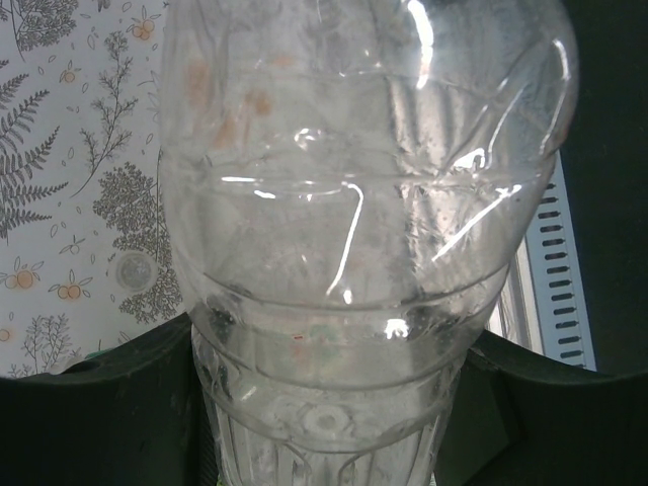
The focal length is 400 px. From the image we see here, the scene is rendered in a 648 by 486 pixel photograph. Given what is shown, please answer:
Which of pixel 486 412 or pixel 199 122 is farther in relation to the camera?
pixel 199 122

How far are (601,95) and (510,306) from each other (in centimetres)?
19.0

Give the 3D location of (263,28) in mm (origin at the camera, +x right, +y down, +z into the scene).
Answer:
(-41, -158, 289)

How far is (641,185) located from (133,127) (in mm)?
408

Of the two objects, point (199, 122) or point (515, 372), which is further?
point (199, 122)

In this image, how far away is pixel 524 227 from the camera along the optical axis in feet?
1.007

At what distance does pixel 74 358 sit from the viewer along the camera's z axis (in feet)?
0.950

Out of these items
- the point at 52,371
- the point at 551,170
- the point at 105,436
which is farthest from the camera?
the point at 551,170

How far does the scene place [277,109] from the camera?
28.8 centimetres

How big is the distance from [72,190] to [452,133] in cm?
28.3

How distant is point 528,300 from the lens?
1.019 feet

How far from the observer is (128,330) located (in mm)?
293

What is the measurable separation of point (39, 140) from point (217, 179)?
0.144m

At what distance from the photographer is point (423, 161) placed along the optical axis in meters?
0.279

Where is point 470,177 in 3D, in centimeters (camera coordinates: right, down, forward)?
(10.6, -4.7, 27.8)

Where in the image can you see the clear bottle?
(365, 203)

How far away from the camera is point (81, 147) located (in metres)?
0.298

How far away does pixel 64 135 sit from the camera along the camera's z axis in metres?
0.298
